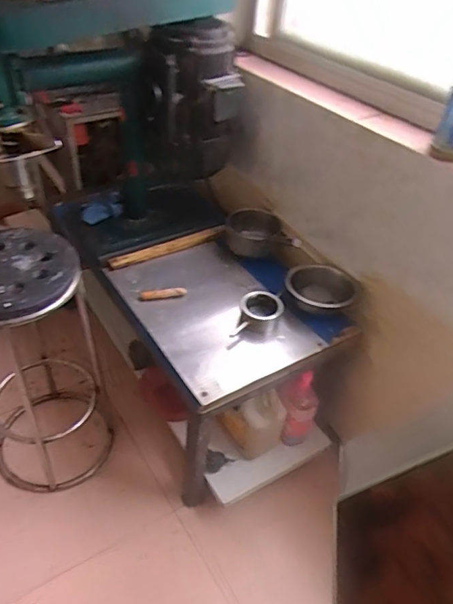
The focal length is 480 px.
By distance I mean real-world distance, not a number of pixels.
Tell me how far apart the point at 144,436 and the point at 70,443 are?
24.4cm

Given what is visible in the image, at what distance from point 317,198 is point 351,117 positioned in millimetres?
228

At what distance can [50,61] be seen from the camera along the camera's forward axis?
1041 millimetres

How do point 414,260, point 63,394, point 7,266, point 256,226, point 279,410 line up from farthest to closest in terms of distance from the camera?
point 63,394
point 256,226
point 279,410
point 414,260
point 7,266

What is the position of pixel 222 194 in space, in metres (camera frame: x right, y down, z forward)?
(-0.015, -0.320, 1.451)

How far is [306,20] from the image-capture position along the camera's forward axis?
4.413 ft

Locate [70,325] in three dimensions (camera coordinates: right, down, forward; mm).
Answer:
(-615, 94, 1833)

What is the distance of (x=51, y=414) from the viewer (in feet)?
5.358

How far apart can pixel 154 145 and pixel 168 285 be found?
38.7cm

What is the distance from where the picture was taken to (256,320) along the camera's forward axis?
1.218 meters

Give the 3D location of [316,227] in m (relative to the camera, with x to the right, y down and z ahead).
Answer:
(0.248, -0.205, 1.382)

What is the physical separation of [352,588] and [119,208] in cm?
121.5

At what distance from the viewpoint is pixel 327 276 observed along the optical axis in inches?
52.01

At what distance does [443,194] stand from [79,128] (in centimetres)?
122.7

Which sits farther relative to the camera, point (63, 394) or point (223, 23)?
point (63, 394)

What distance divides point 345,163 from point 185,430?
0.872 meters

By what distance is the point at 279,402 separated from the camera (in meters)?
1.326

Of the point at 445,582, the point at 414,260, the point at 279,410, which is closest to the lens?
the point at 445,582

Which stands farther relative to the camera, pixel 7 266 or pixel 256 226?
pixel 256 226

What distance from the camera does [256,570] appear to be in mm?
1289

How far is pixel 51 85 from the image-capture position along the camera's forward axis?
110.8 cm

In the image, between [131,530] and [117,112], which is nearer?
[131,530]

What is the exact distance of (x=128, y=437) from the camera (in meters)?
1.485
